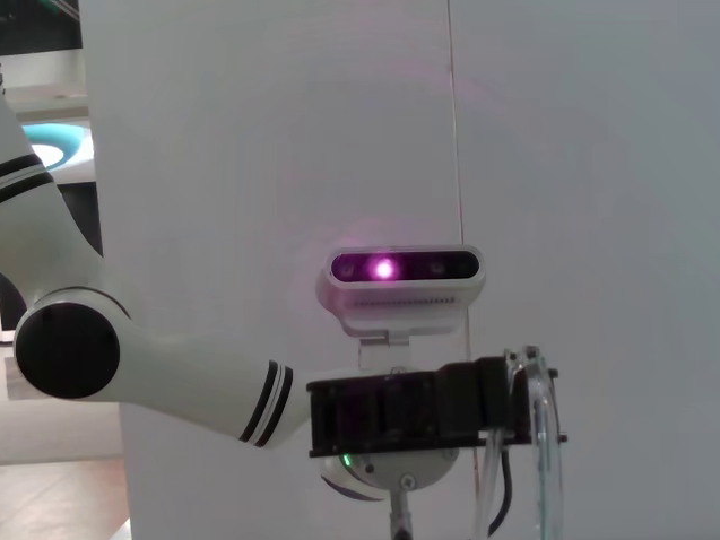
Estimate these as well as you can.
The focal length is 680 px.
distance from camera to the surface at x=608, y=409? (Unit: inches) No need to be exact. 29 inches.
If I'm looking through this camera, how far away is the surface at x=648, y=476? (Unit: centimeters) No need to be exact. Looks like 74 centimeters.
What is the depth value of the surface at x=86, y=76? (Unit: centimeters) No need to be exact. The depth is 74 centimeters.
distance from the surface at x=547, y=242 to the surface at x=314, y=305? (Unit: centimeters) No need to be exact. Estimated: 26 centimeters.
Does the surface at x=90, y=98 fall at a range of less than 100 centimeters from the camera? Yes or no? yes
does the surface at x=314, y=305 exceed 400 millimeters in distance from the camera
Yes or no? yes
